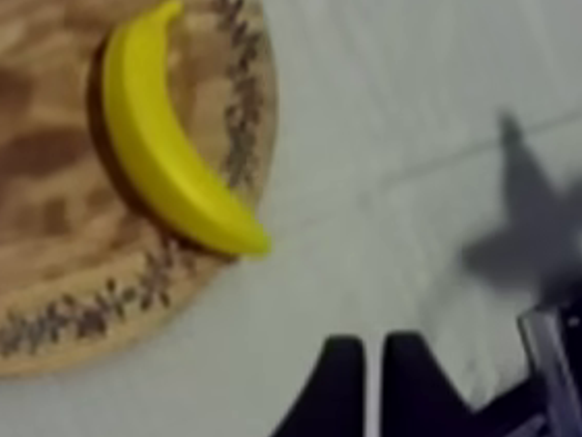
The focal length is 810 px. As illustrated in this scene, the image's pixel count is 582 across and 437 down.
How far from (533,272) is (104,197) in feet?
1.053

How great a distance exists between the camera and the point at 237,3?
1.624ft

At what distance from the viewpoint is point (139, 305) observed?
0.426 m

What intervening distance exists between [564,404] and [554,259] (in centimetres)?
11.3

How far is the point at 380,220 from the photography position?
51.8cm

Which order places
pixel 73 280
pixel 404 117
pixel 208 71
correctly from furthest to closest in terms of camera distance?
pixel 404 117
pixel 208 71
pixel 73 280

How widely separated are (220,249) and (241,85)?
0.106m

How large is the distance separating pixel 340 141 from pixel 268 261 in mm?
98

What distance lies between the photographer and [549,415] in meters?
0.550

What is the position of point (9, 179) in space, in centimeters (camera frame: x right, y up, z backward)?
(-15.0, 2.1, -40.8)

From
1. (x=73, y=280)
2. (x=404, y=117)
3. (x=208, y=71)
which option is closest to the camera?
(x=73, y=280)

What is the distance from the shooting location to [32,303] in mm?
398

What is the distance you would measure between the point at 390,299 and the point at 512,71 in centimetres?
23.2

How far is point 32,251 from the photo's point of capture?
40.6 cm

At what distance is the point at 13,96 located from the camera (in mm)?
418

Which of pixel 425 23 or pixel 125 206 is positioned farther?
pixel 425 23

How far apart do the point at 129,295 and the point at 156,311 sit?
17 millimetres

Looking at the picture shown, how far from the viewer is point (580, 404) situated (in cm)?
54.9

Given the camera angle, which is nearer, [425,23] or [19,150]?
[19,150]

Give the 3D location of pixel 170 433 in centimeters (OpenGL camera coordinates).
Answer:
(-6.6, -11.6, -42.1)

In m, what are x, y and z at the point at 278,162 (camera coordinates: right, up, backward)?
(-0.008, 0.034, -0.491)

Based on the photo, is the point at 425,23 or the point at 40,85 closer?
the point at 40,85

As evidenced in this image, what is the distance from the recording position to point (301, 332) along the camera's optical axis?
18.63 inches
